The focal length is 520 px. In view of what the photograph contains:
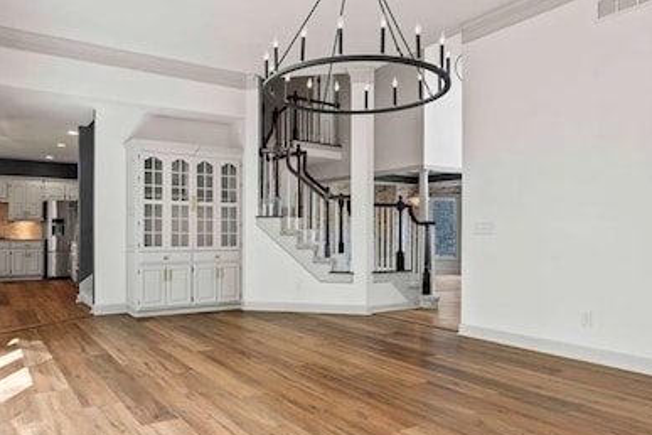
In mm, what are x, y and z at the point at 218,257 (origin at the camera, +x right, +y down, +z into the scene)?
(-1516, 554, 7147)

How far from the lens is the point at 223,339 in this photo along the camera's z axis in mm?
5167

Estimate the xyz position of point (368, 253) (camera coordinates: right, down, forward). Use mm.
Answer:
(538, 480, 6881)

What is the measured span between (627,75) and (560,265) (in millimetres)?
1653

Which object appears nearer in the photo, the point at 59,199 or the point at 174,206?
the point at 174,206

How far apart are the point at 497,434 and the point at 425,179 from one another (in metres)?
7.12

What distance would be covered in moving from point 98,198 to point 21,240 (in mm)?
6418

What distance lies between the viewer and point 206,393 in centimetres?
345

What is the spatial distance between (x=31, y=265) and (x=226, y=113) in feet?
24.3

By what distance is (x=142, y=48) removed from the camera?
6.06 m

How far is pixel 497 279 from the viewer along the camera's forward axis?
206 inches

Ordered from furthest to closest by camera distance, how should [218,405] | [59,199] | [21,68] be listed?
1. [59,199]
2. [21,68]
3. [218,405]

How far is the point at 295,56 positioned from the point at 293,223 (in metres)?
2.25

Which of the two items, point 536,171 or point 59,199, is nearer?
point 536,171

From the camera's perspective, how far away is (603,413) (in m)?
3.24

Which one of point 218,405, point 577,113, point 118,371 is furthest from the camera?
point 577,113

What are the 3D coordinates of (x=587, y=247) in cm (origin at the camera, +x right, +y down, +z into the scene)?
(221, 25, 457)

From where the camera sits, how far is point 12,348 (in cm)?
468

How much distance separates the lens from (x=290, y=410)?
124 inches

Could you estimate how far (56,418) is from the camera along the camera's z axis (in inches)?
114

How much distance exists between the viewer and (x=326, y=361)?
438 centimetres

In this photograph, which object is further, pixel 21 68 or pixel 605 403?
pixel 21 68

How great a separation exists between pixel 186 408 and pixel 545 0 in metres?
4.56
